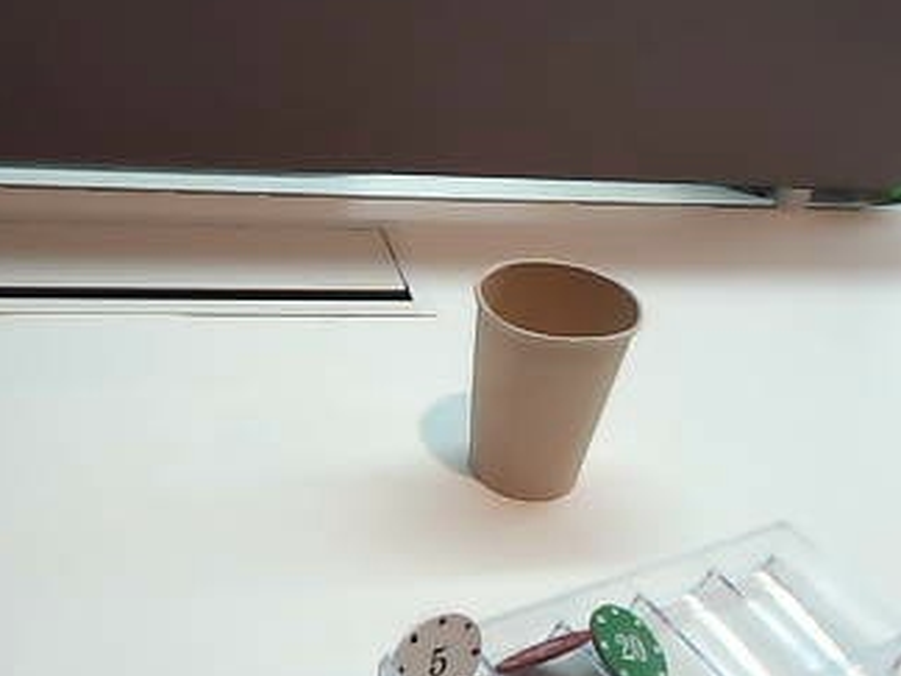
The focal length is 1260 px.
> Was the camera aimed too far right to have the green chip at [627, 649] centred?
Options: no | yes
no
> Which border of the image, left or right, is nearer to the green chip at [627, 649]?
Options: left | right
right
